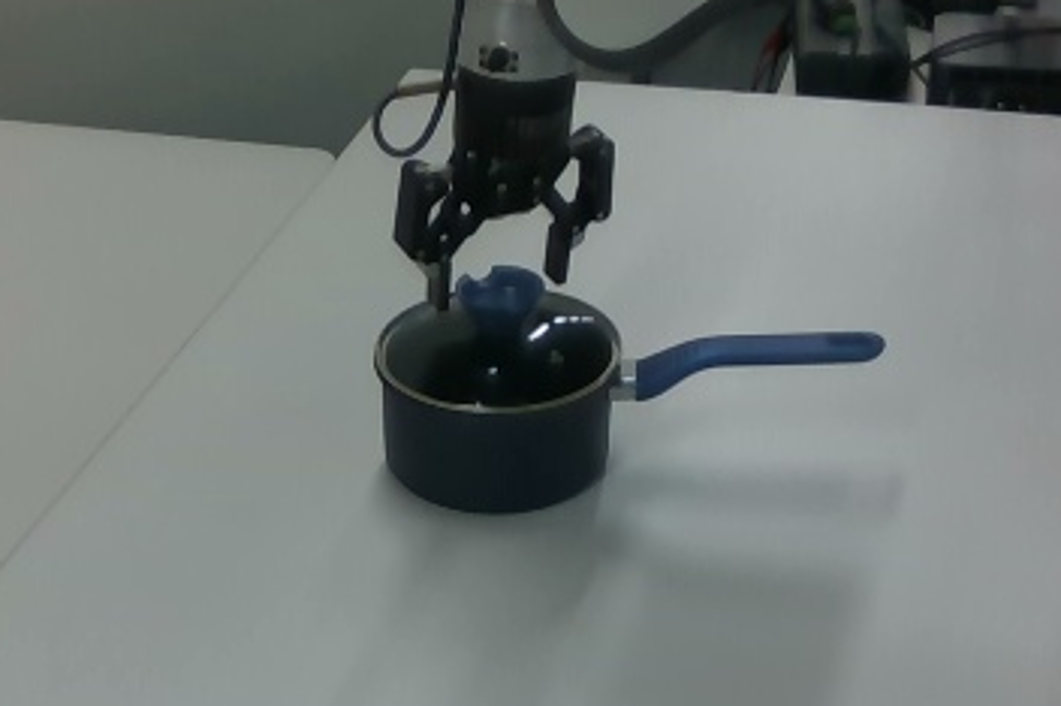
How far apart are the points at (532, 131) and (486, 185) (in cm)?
5.5
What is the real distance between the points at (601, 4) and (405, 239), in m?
0.266
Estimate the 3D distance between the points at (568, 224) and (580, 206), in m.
0.018
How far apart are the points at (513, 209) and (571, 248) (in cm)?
6.5
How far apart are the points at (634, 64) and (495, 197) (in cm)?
19.6
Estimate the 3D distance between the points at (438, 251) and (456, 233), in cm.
1.6
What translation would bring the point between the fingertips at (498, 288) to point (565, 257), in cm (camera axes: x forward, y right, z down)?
-0.8, 4.4, -1.9
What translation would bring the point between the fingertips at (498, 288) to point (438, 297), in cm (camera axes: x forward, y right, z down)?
-2.4, -4.3, 1.0
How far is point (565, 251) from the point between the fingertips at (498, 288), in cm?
5.0
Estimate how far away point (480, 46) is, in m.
1.099
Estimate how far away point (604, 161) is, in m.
1.199
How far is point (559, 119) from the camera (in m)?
1.135
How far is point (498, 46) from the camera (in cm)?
109.2
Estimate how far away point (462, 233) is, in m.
1.189
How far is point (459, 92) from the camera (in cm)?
114.5
